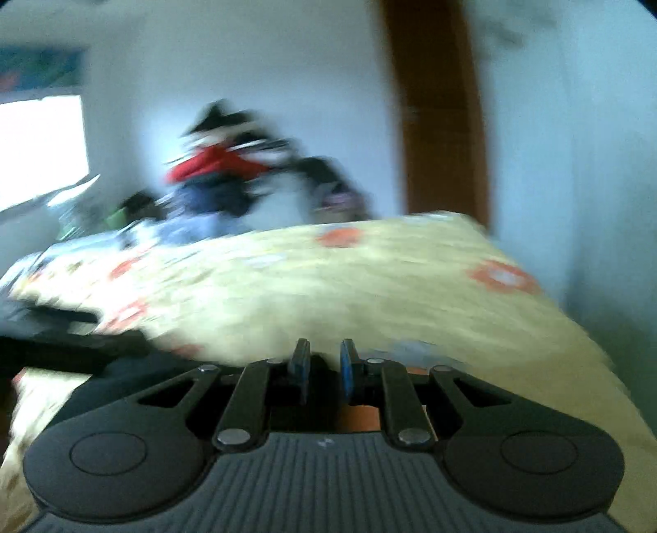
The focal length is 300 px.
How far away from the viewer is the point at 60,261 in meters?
1.17

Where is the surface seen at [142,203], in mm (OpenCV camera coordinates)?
(-1806, -704, 2608)

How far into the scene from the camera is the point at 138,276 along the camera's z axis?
0.70 metres

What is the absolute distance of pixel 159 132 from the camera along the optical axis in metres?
2.42

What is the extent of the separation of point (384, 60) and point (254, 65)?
1098 millimetres

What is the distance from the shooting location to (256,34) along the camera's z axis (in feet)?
6.63

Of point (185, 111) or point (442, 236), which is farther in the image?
point (185, 111)

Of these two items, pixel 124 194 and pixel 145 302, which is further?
pixel 124 194

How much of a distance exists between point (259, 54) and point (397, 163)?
5.058ft

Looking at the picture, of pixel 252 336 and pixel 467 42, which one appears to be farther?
pixel 467 42

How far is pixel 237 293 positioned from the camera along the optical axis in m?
0.53

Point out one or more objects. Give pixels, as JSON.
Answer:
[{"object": "bright window", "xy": [41, 148]}, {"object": "pants", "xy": [123, 361]}]

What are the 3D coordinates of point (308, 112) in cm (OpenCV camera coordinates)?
(-13.5, -133.1, 228.1)

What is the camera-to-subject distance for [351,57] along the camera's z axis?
2.05 meters

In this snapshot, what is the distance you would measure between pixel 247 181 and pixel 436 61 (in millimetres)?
1777

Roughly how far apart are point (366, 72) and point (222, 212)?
1611mm

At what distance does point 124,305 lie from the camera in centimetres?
55.3

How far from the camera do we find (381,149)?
2.33 metres
